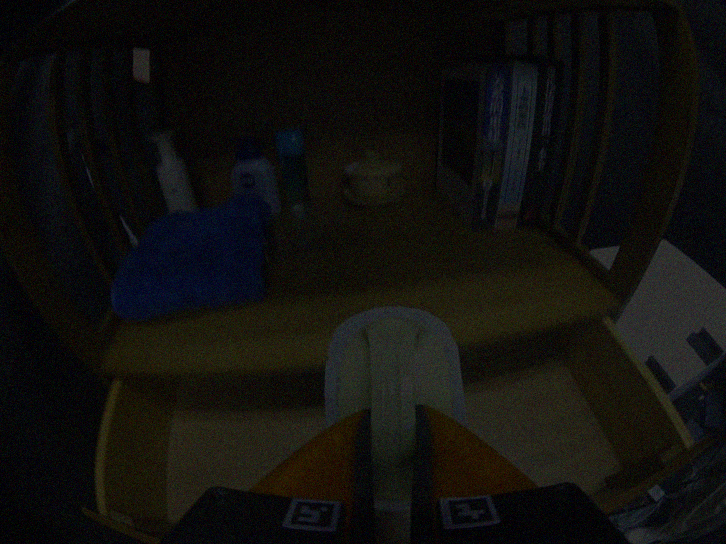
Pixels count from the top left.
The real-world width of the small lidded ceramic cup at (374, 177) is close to 8 centimeters.
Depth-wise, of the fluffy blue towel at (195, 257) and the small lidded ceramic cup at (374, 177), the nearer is the fluffy blue towel.
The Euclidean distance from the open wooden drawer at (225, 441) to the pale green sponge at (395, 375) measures 27 centimeters.
